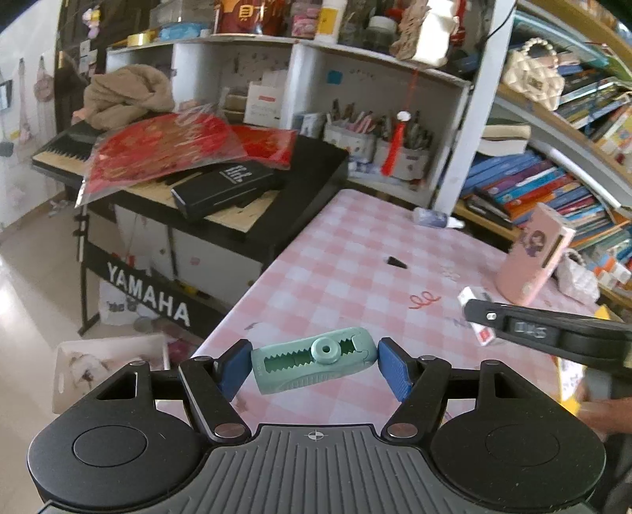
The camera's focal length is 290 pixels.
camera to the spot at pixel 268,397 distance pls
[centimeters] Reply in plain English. About 24.1 cm.
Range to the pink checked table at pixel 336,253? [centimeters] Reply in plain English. Close to 42.6 cm.
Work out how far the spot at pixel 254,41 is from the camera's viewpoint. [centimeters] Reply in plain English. Depth: 57.7 cm.
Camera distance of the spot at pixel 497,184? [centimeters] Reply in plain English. About 57.7 cm from the camera.
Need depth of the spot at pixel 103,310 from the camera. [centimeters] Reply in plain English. 101.7 cm.
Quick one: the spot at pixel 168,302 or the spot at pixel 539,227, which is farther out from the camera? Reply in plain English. the spot at pixel 168,302
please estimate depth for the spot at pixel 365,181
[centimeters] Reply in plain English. It's 66.8 cm away.
